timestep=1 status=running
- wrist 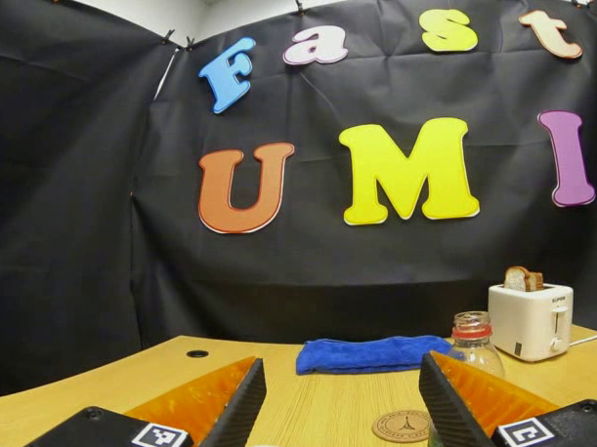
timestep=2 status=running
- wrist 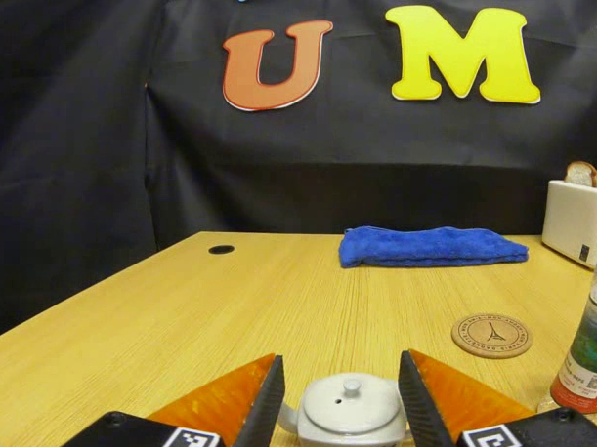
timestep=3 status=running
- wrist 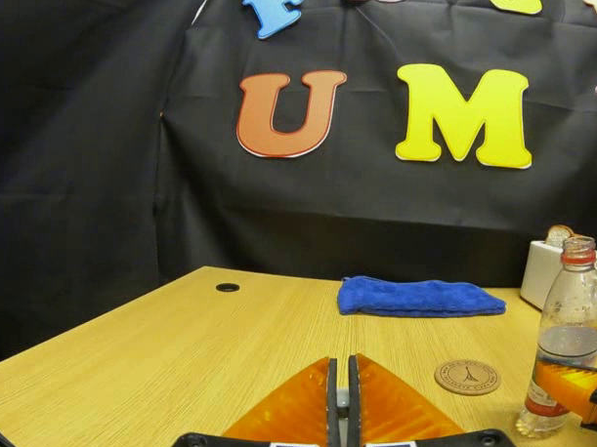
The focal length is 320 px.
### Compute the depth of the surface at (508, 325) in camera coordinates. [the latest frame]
0.433 m

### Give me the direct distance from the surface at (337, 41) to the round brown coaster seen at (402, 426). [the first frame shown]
1.180 m

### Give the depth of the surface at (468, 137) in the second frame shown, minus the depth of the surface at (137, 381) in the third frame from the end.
0.105 m

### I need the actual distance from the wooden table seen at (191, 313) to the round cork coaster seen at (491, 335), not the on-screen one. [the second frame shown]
0.339 m

